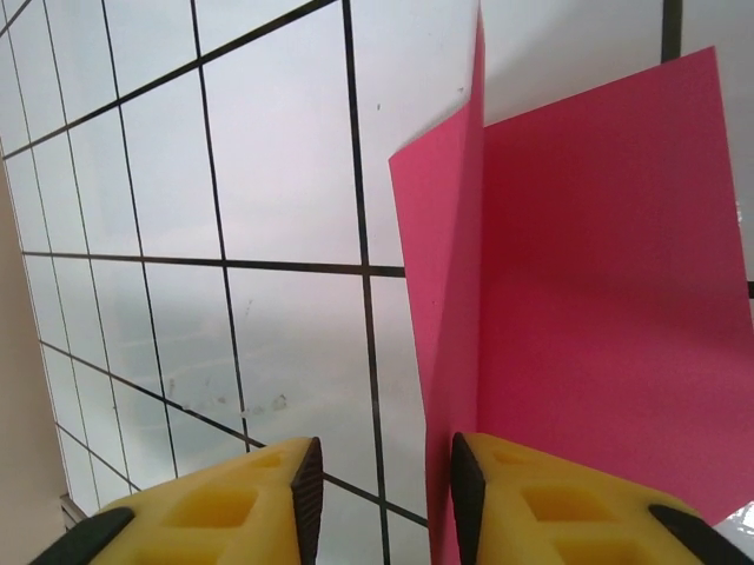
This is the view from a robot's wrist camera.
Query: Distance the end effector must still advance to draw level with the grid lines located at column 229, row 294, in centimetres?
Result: 15.2 cm
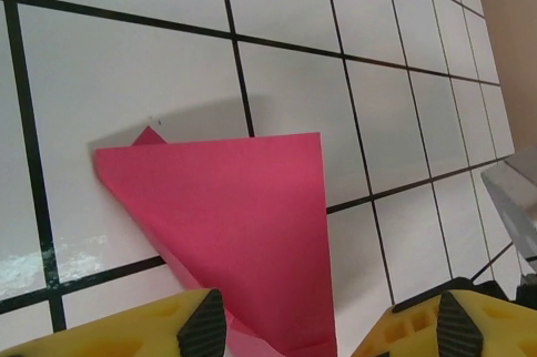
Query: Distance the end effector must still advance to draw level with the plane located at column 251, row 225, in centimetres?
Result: 9.4 cm
